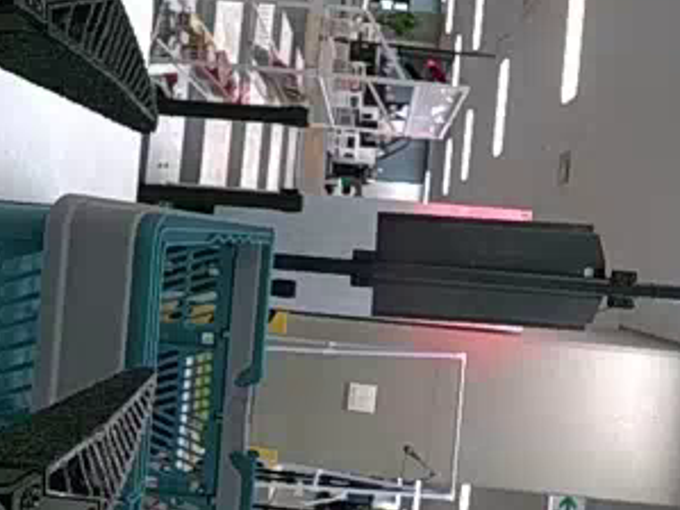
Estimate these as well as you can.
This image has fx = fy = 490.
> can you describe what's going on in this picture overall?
the view is turned sideways and shows an indoor space with long ceiling lights and pale walls. teal and grey plastic baskets or crates sit close to the camera, with dark ridged gripper fingers at the left edge. further back there's a dark panel on a pole with a reddish glow at its edges, plus a cluttered work area.
> What is the distance between the crate near x=142, y=319 and point x=419, y=167, measured point to point? [m] Just the number.
5.61
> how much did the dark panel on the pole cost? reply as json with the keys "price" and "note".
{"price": null, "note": "can't tell the price from a photo"}
> How far from point x=385, y=476 is point x=62, y=376? [m] Just the number.
2.22
> How much is the distance from point x=476, y=479 to point x=469, y=349? [m] Just the number.
0.59
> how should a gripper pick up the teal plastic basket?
grip it firmly by the rim
> How much distance separates the camera from point x=469, y=349? [m] Just the number.
2.23
